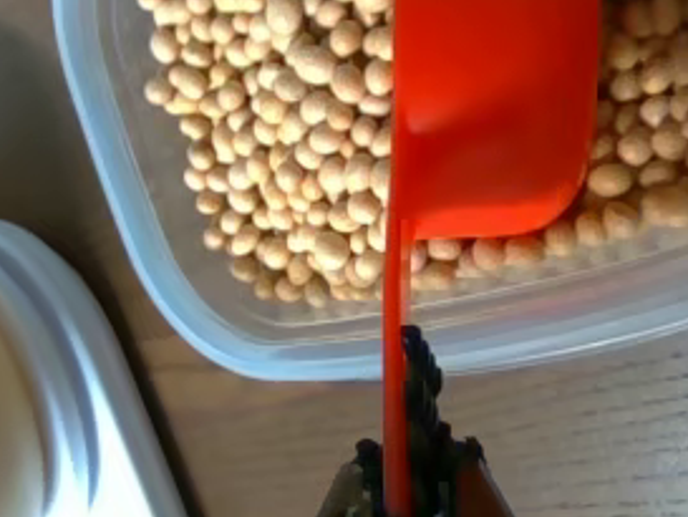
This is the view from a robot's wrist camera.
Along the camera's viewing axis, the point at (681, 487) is 19.8 centimetres out.
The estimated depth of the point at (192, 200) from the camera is 19.1 centimetres.
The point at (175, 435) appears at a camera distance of 33.7 centimetres.
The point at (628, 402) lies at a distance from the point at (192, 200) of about 11.7 centimetres.
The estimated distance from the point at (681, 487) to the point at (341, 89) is 12.8 centimetres.
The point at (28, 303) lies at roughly 32.5 centimetres from the camera.
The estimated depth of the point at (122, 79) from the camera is 18.8 centimetres.
